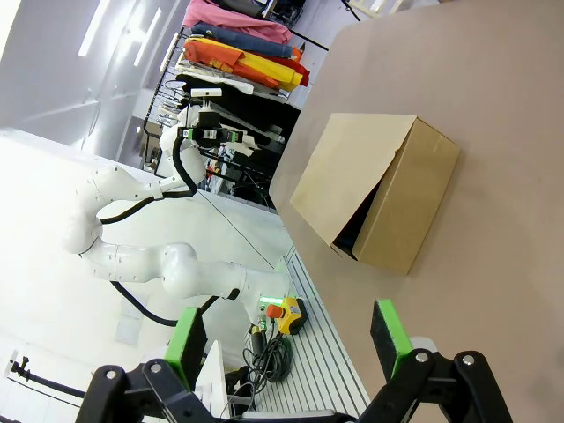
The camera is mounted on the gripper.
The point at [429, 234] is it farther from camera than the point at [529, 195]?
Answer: Yes.
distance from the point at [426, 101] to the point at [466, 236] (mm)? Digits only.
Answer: 235
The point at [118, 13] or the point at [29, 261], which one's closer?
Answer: point at [29, 261]
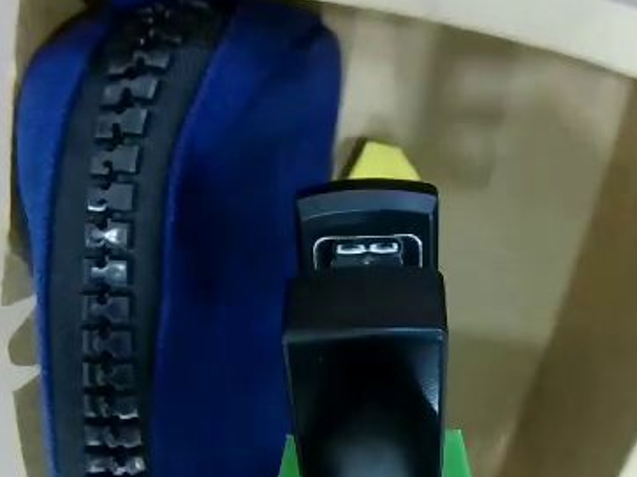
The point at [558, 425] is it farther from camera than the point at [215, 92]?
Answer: Yes.
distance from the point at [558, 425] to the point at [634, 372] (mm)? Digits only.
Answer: 57
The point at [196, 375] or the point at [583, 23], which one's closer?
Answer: point at [583, 23]
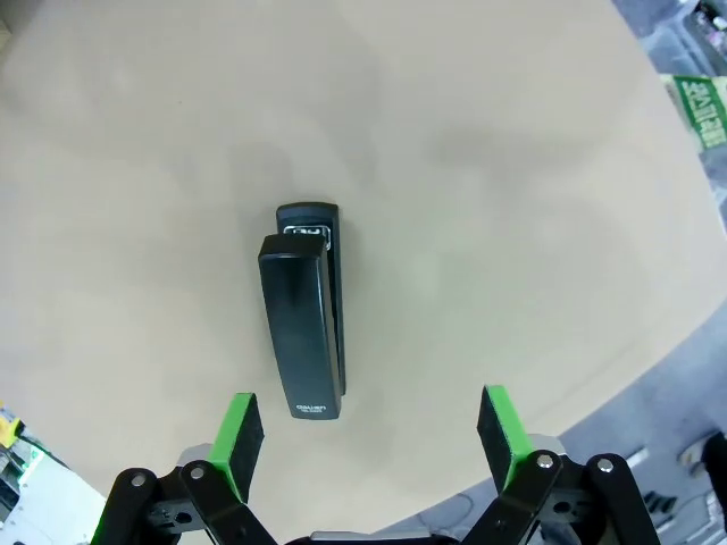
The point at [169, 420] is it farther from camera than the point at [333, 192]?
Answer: Yes.
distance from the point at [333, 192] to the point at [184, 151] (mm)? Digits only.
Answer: 86
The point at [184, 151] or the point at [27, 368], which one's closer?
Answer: point at [184, 151]
